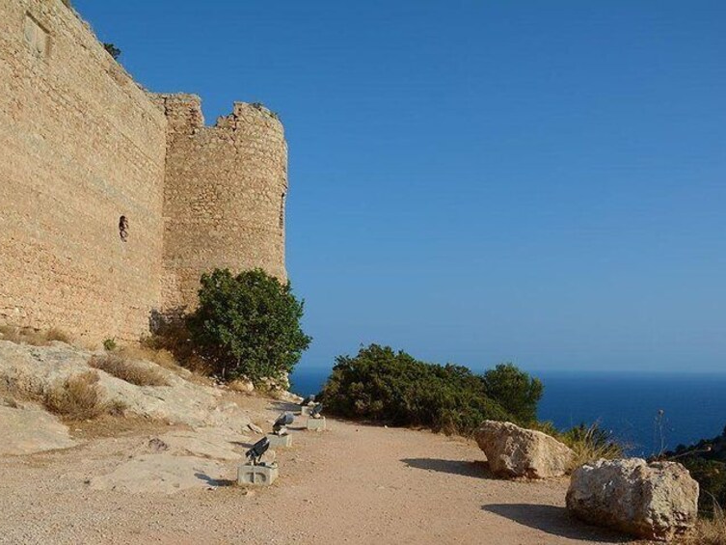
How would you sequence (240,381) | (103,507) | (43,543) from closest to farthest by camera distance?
(43,543) < (103,507) < (240,381)

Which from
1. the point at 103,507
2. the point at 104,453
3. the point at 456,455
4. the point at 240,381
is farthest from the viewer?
the point at 240,381

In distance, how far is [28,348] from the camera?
10.2m

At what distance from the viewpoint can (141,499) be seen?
608 cm

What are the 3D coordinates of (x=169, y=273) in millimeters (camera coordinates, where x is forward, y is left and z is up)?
(19310, 5477, -27)

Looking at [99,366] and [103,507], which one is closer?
[103,507]

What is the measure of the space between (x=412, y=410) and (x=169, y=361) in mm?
6754

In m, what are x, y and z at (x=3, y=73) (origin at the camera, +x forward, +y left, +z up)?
(11.73, 6.19, 3.42)

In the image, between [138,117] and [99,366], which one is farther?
[138,117]

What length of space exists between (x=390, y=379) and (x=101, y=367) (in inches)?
251

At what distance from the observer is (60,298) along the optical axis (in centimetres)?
1375

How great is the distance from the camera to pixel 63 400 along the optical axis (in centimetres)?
893

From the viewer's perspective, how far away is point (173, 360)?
58.1ft

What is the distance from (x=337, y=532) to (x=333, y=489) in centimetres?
160

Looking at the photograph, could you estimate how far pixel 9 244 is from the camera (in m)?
12.0

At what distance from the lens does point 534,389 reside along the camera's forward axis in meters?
16.4

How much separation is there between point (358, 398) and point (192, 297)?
6.51 metres

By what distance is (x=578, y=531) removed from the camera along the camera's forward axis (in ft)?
20.0

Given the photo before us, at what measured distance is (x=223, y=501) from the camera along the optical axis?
20.4ft

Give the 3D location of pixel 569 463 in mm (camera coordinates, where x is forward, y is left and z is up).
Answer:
(8657, -2593, -2400)

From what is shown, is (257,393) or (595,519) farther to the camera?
(257,393)

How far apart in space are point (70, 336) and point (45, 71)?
5.26 meters

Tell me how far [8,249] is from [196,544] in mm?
8857
